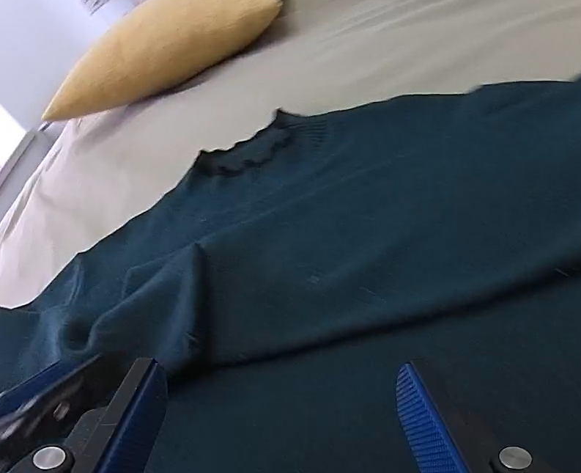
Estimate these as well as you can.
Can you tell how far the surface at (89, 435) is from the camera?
approx. 8.1 cm
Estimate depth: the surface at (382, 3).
approx. 53.8 cm
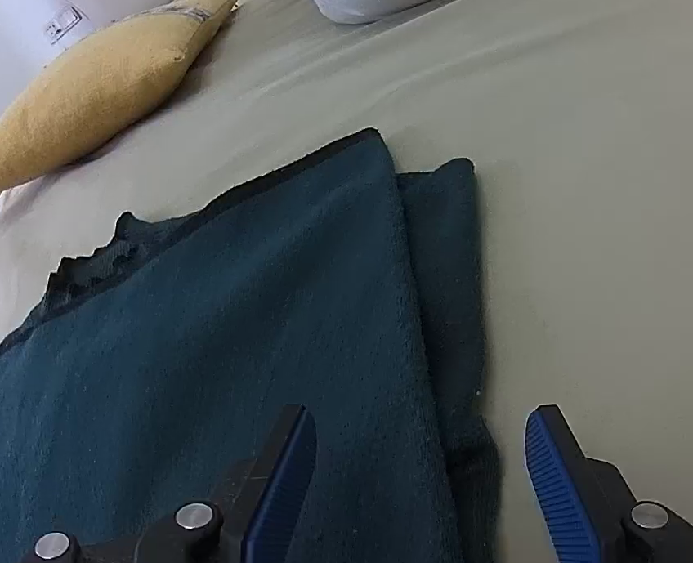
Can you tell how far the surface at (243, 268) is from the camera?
approx. 27.5 cm
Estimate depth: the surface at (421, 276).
approx. 21.5 cm
